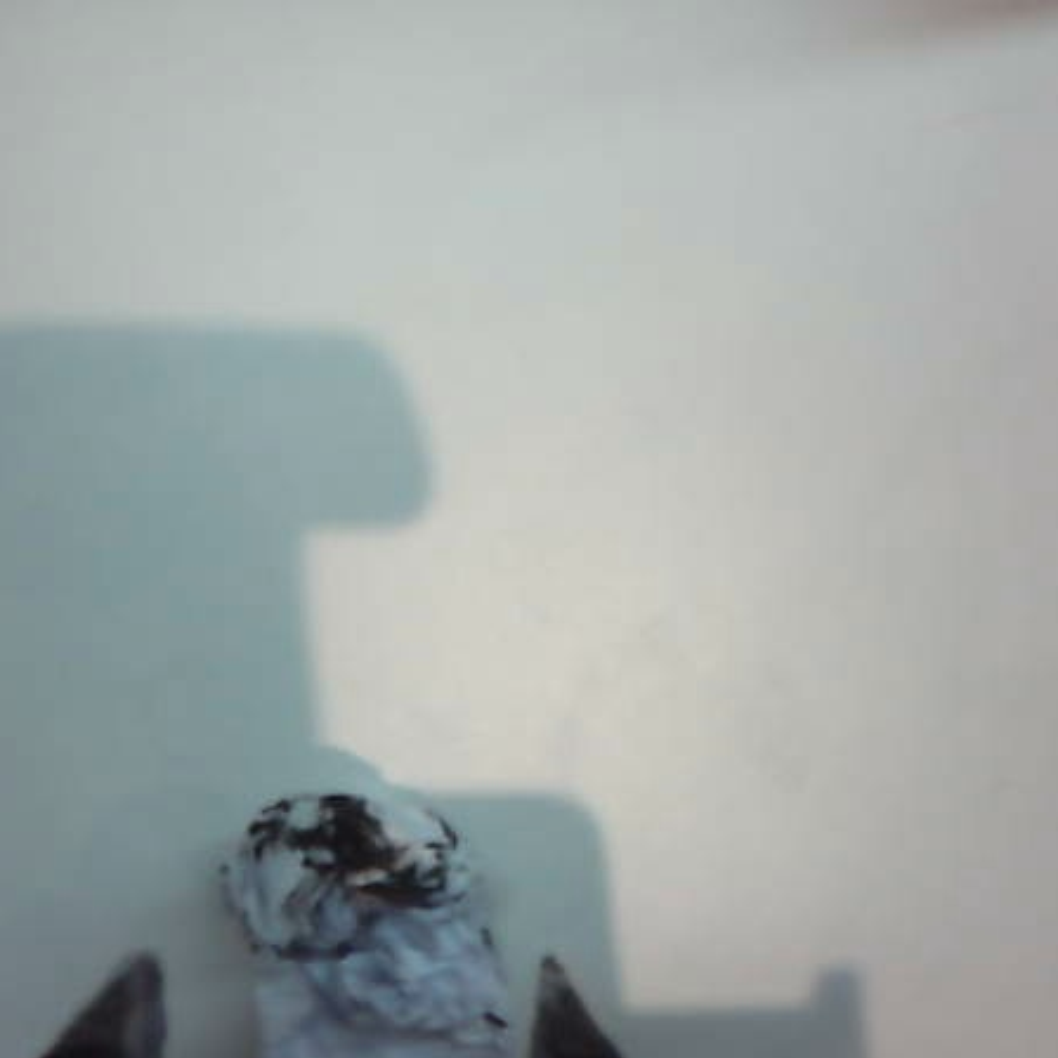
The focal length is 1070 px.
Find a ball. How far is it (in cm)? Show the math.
Pixel: (364, 910)
Edges: (253, 994), (492, 938)
Apparent size = sqrt((492 - 253)^2 + (994 - 938)^2) = 245 px
Physical size: about 3.1 cm
Depth = focal length * physical size / apparent size = 1070 * 3.1 / 245 = 13.5 cm
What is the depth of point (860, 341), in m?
0.152
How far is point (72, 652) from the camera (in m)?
0.147
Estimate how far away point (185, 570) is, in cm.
14.8
